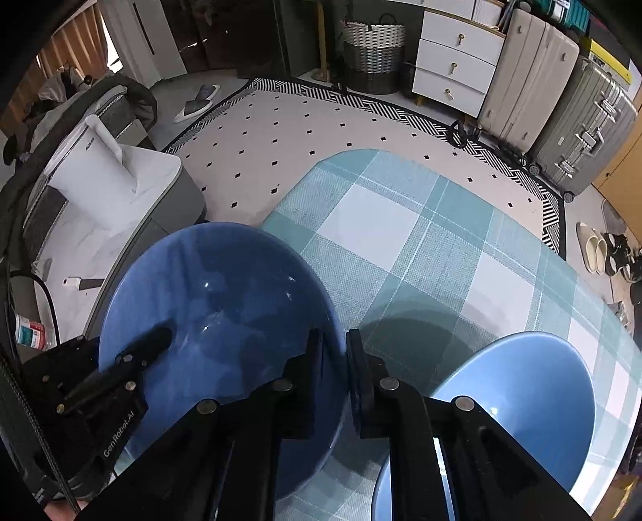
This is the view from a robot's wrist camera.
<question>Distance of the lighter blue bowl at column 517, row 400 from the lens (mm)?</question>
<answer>About 130 millimeters</answer>
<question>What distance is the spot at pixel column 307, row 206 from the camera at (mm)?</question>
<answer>About 230 millimeters</answer>
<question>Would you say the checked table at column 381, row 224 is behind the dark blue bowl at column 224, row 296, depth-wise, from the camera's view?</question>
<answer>Yes</answer>
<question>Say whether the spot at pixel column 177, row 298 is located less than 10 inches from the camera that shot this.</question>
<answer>Yes</answer>
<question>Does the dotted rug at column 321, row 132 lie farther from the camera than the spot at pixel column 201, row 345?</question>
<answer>Yes</answer>
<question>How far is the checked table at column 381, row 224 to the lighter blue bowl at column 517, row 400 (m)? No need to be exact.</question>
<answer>About 0.19 meters</answer>
